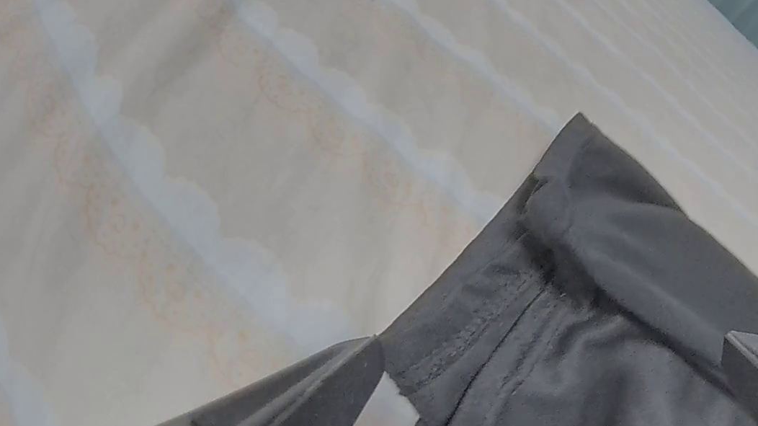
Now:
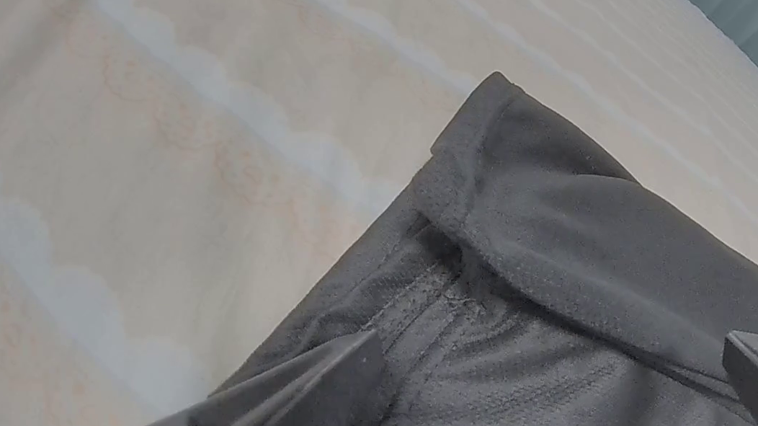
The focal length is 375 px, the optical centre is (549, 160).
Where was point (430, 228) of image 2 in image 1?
[528, 235]
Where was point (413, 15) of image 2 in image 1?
[508, 54]
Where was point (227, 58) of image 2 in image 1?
[364, 81]
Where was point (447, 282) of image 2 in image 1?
[544, 277]
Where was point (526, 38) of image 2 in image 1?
[598, 78]
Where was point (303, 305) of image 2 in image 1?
[432, 284]
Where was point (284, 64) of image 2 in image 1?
[410, 91]
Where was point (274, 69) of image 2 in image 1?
[403, 95]
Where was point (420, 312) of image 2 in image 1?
[516, 298]
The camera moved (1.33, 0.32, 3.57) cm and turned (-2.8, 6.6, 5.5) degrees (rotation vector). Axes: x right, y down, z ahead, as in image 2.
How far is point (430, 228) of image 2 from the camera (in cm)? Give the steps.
In image 1: (528, 235)
Lens distortion: small
Corrected for the turn = (528, 235) rotated by (2.8, -6.6, -5.5) degrees = (491, 221)
Shift in x = 491 - 430 = 61 px
Pixels from centre = 491 - 549 = -58 px
Depth = (focal length × move right - pixels from centre × move ahead) / shift = (375 × 1.33 - (-58) × 3.57) / 61 = (498.75 - (-207.06)) / 61 = 705.81 / 61 = 11.6 cm
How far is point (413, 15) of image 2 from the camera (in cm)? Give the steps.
In image 1: (508, 54)
Lens distortion: too large to triangulate
Depth ≈ 18.6 cm
